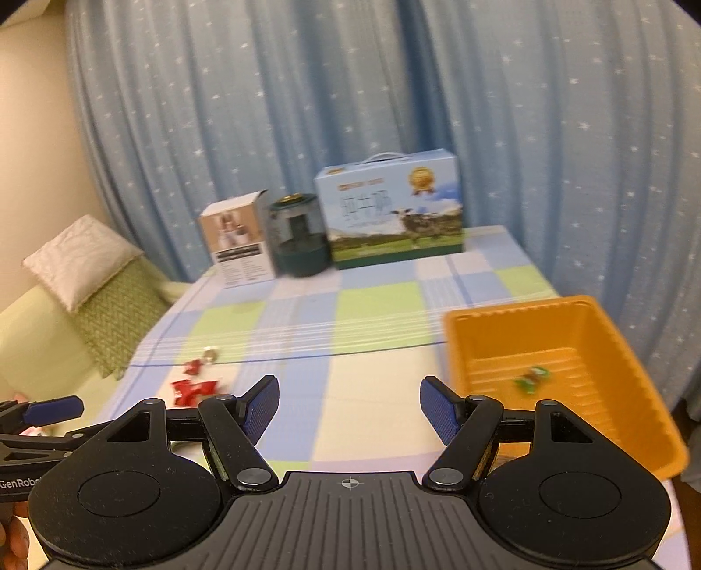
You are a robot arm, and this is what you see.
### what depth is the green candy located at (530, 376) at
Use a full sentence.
In camera coordinates, the green candy located at (530, 376) has a depth of 34.2 cm.

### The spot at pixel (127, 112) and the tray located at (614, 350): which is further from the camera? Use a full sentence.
Of the spot at pixel (127, 112) and the tray located at (614, 350), the one with the larger depth is the spot at pixel (127, 112).

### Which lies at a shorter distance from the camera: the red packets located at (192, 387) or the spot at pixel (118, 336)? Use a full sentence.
Between the red packets located at (192, 387) and the spot at pixel (118, 336), the one more in the foreground is the red packets located at (192, 387).

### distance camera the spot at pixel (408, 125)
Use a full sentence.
The distance between the camera and the spot at pixel (408, 125) comes out to 68.0 cm.

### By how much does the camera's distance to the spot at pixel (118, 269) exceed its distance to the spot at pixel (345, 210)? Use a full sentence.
In this image, the spot at pixel (118, 269) is behind the spot at pixel (345, 210) by roughly 47.5 cm.

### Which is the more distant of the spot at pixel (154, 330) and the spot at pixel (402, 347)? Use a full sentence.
Measured from the camera, the farther of the spot at pixel (154, 330) and the spot at pixel (402, 347) is the spot at pixel (154, 330).

